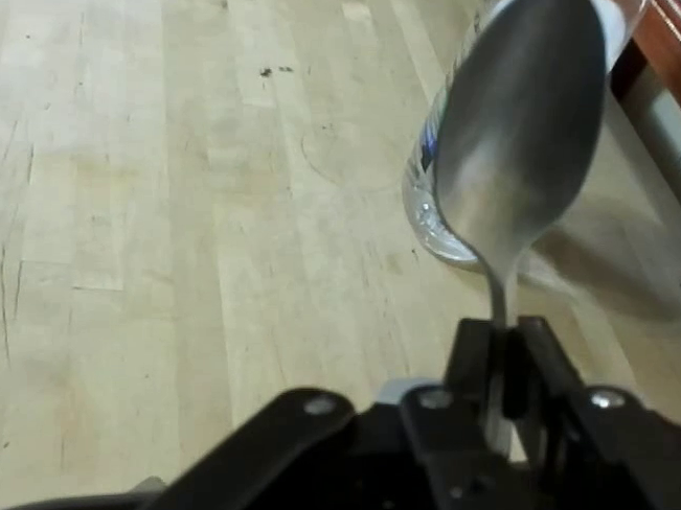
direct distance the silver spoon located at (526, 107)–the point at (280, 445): 7.8 centimeters
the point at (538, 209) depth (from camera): 14.7 centimeters
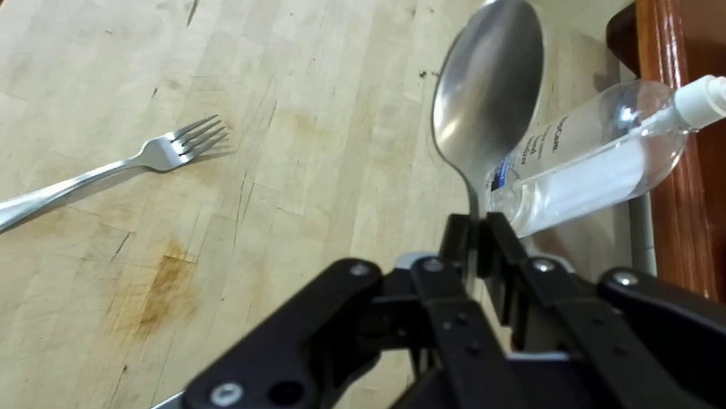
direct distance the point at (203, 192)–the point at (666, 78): 42.4 centimeters
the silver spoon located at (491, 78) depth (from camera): 15.5 centimeters
